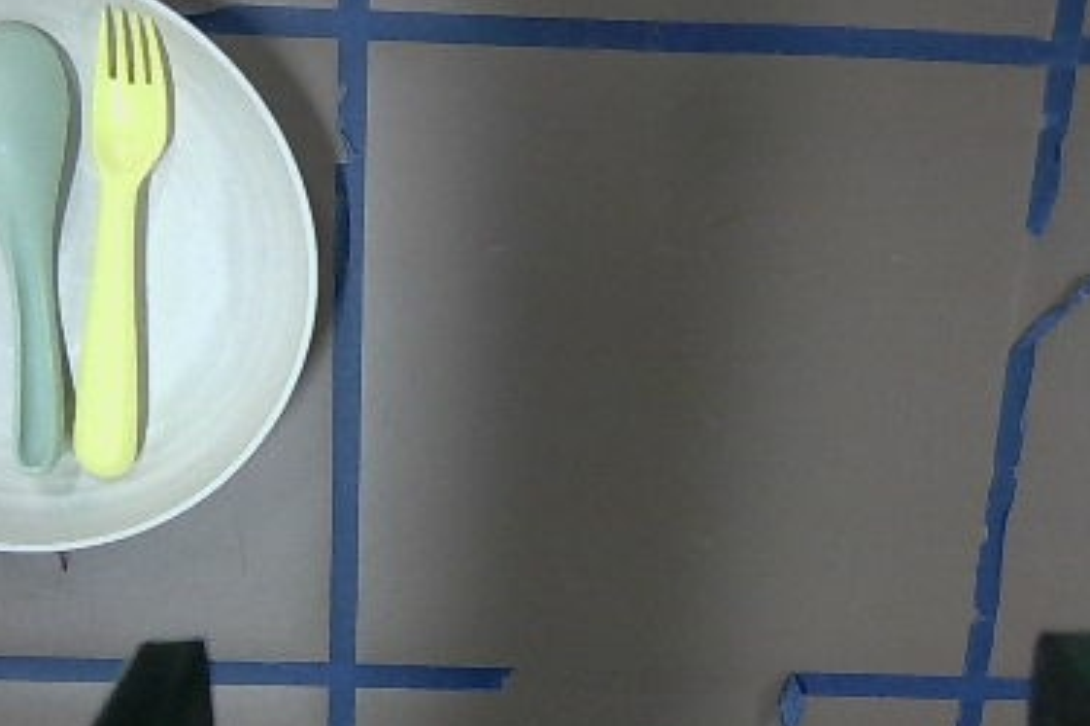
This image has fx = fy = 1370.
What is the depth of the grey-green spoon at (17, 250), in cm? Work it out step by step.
Real size: about 14.7 cm
Opposite edges: (17, 21), (17, 462)
Apparent size = 462 - 21 = 441 px
Depth = focal length * real size / apparent size = 1370 * 14.7 / 441 = 45.7 cm
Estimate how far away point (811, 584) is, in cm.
50.3
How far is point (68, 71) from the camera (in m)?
0.448
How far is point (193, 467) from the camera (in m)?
0.465
